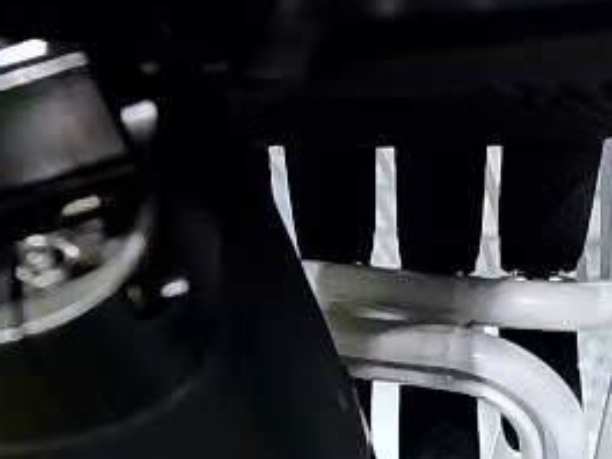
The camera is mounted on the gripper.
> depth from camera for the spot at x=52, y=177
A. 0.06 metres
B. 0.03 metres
A. 0.06 metres
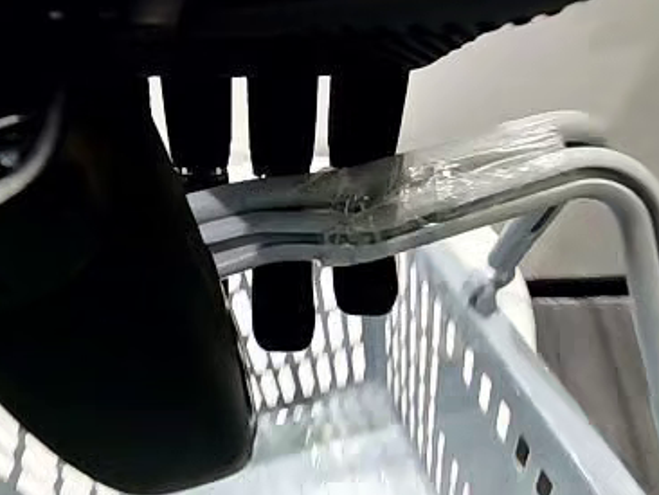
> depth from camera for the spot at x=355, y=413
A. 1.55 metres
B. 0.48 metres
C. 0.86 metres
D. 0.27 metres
B. 0.48 metres
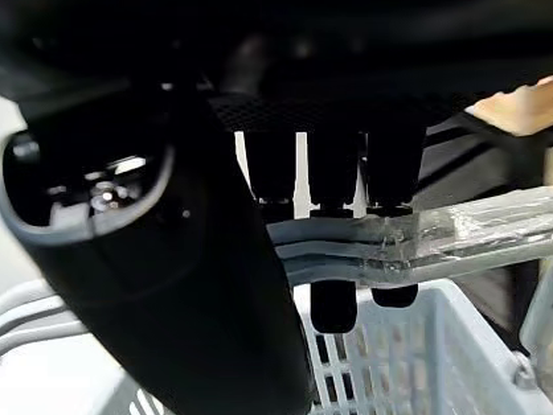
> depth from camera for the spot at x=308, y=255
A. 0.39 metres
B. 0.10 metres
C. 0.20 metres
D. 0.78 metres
B. 0.10 metres
